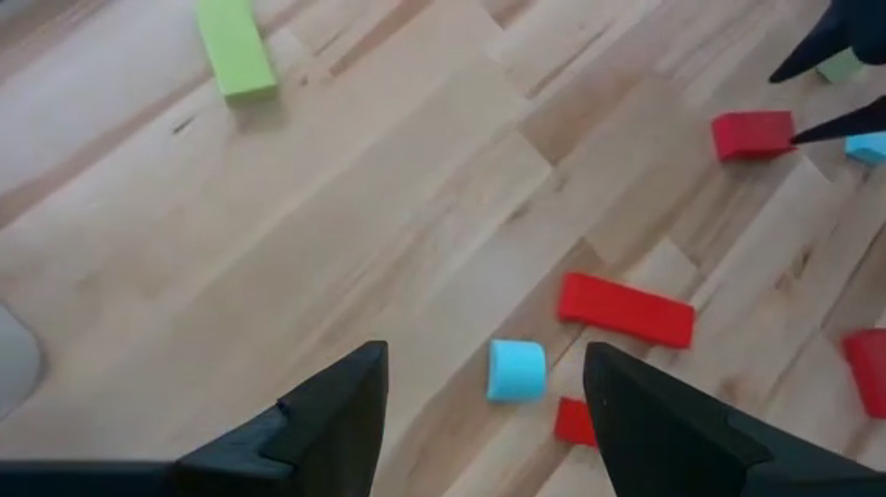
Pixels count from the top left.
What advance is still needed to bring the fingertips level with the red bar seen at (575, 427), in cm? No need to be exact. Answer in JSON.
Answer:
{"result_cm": 15}
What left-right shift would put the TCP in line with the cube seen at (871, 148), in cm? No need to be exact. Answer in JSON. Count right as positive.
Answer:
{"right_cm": 32}
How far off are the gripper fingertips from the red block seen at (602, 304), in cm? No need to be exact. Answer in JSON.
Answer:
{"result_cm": 22}
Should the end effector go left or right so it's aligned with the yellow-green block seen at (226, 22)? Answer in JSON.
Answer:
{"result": "left"}
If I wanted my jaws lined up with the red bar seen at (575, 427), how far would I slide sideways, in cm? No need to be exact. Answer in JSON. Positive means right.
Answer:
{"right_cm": 6}
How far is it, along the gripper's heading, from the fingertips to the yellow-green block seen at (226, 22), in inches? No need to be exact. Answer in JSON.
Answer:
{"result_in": 8}
